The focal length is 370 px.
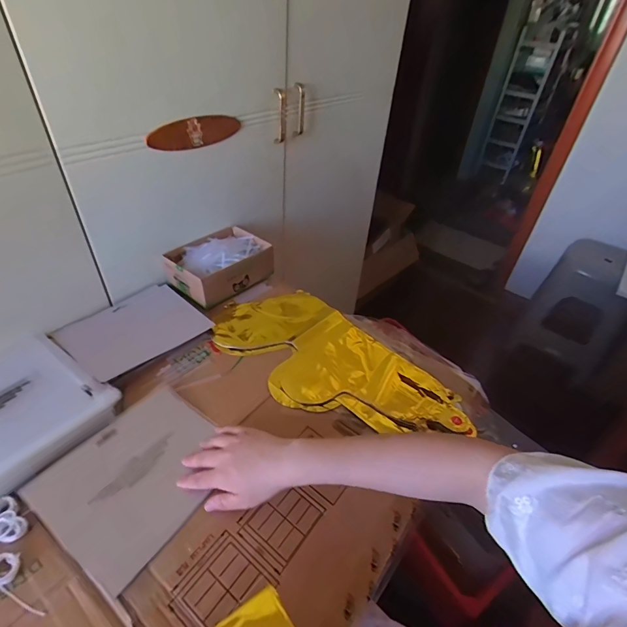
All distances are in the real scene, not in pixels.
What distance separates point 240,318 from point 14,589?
453mm

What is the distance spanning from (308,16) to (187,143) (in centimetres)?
60.8

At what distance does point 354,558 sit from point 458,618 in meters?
0.390

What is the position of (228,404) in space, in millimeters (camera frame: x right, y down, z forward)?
(-126, 135, 551)

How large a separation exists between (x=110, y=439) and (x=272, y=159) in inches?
26.10

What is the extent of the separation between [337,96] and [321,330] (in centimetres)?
85.2

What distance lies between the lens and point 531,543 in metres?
0.300

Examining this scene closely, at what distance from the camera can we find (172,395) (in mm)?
537

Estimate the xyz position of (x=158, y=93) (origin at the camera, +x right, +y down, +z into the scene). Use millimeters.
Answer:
(-341, -484, 817)

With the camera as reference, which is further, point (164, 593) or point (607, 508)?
point (164, 593)

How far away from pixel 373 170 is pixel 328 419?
999 millimetres

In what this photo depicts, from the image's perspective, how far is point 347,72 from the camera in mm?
1089

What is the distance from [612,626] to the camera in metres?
0.232

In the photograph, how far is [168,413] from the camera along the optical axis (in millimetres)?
517

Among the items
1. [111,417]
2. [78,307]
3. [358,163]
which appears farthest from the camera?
[358,163]

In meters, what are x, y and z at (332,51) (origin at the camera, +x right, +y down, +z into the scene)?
(0.054, -0.740, 1.048)

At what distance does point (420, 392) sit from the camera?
59.3cm

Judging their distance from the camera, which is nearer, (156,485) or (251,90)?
(156,485)

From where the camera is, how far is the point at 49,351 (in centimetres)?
57.1

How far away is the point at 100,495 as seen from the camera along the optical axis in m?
0.429

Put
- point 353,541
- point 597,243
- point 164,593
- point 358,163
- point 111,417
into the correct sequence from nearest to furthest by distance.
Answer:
point 164,593 < point 353,541 < point 111,417 < point 358,163 < point 597,243

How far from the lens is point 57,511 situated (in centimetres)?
40.6

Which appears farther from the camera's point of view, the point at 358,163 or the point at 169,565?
the point at 358,163
